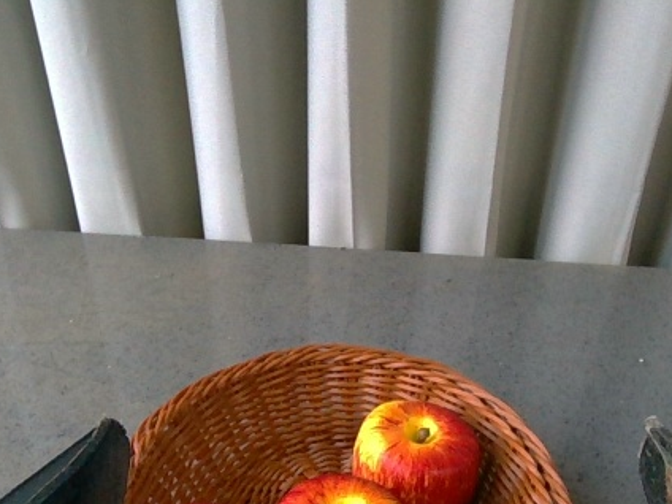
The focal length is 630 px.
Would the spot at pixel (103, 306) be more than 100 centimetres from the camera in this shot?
No
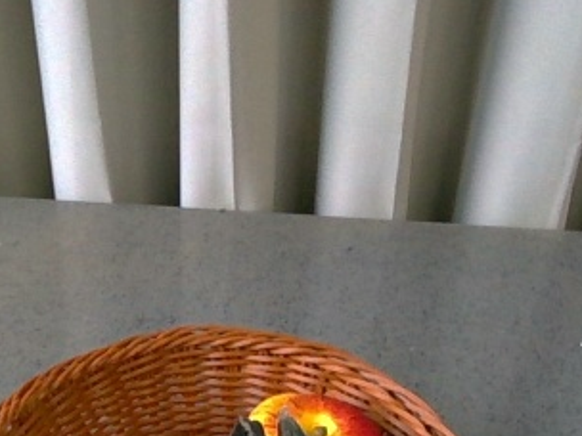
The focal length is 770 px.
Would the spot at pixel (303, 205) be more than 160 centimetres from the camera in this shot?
No
